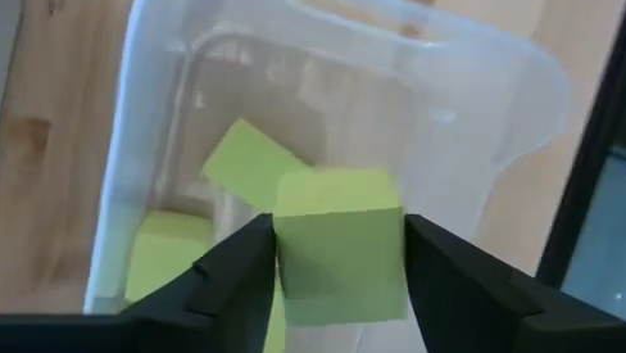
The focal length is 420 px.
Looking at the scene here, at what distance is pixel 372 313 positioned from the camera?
0.336 feet

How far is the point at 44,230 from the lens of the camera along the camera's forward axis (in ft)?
0.616

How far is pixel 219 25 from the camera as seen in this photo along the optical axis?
0.608 ft

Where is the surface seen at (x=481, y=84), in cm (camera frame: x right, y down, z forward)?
(9.0, -4.9, 22.1)

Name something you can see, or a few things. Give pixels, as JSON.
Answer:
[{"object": "clear tray", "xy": [498, 82]}]

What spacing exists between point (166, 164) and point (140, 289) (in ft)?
0.186

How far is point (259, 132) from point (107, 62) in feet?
0.241

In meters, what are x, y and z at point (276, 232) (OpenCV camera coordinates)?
(-0.008, 0.013, 0.095)

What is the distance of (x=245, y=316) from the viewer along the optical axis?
70 millimetres

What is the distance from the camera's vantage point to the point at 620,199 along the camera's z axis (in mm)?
284

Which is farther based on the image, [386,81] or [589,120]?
[589,120]

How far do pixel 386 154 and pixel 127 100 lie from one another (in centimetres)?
13.8

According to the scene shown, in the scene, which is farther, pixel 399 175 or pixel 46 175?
pixel 399 175

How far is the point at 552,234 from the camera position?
254 millimetres

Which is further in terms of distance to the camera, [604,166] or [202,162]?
[604,166]

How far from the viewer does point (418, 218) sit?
0.337 ft

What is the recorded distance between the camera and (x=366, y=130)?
8.34 inches

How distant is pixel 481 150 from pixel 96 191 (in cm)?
19.8
